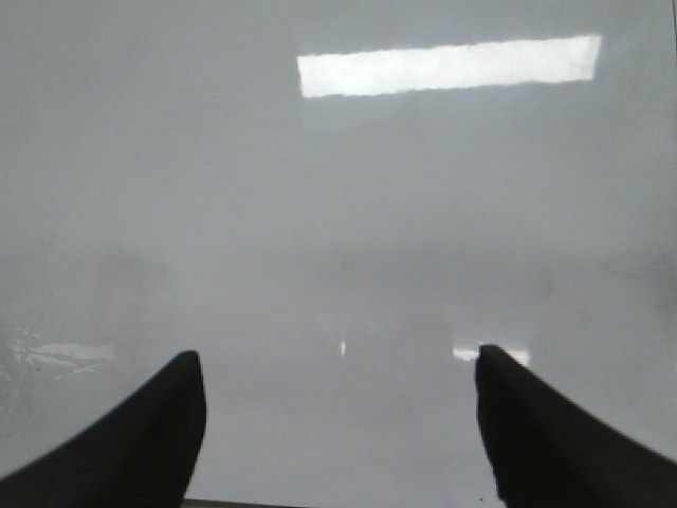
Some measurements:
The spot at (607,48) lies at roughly 0.311 m from the camera.
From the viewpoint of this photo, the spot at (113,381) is 0.320 m away.
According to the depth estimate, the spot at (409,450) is 0.296 m from the camera.
